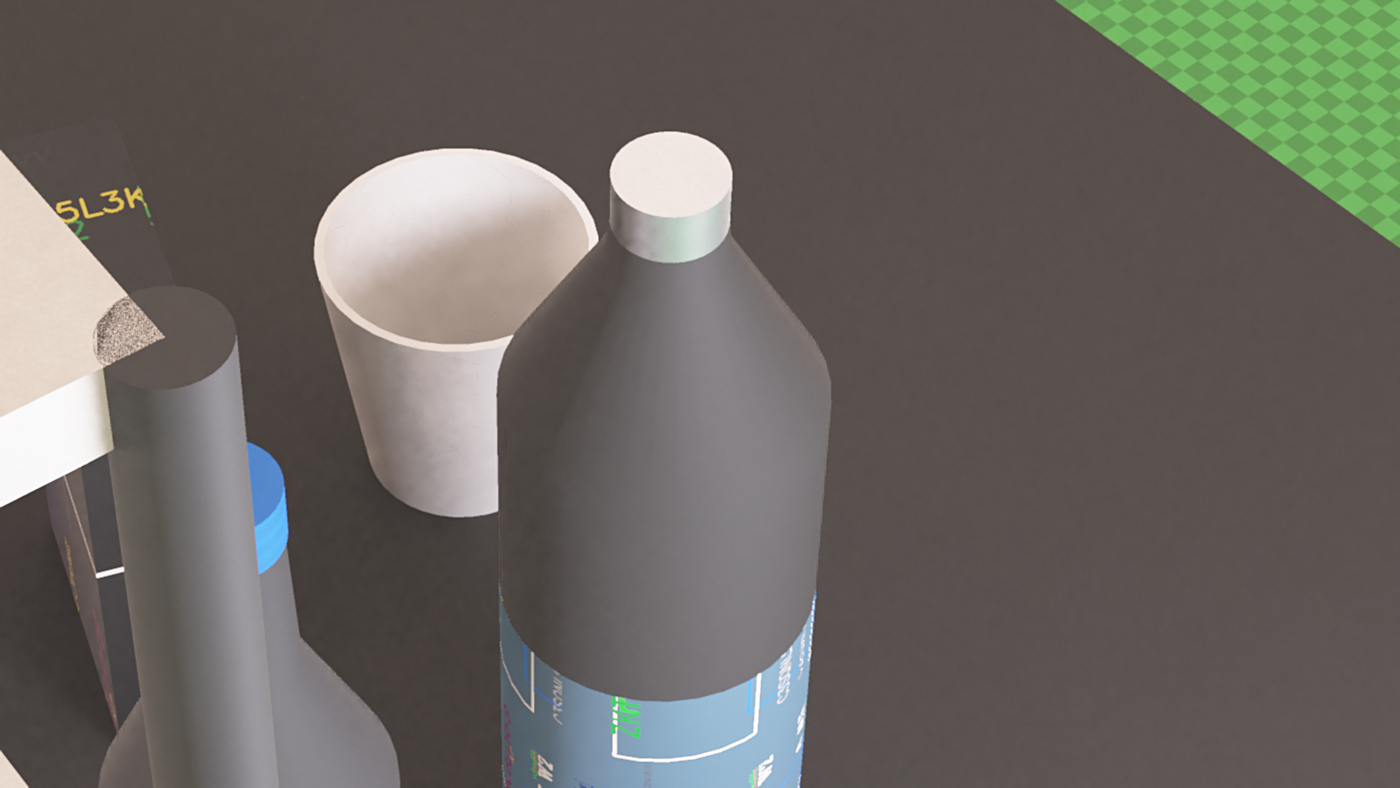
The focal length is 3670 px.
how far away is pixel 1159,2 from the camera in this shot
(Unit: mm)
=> 2599 millimeters
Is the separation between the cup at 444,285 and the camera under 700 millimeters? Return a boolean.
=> false
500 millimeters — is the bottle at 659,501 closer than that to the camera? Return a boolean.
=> false
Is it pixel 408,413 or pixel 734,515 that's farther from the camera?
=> pixel 408,413
